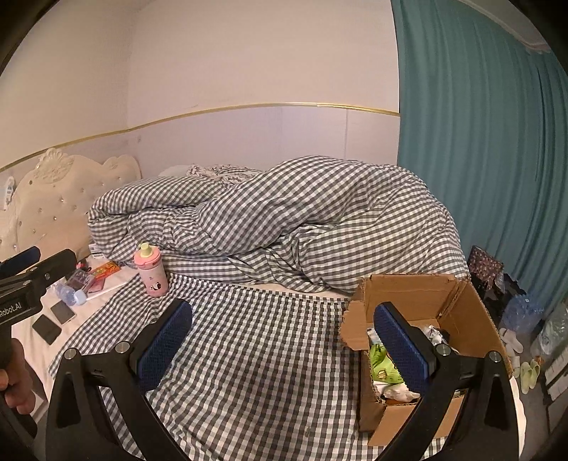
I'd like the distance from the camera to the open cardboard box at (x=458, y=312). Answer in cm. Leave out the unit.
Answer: 35.4
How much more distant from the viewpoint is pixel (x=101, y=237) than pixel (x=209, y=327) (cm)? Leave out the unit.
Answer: 10.6
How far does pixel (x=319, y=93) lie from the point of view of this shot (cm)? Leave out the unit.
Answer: 109.3
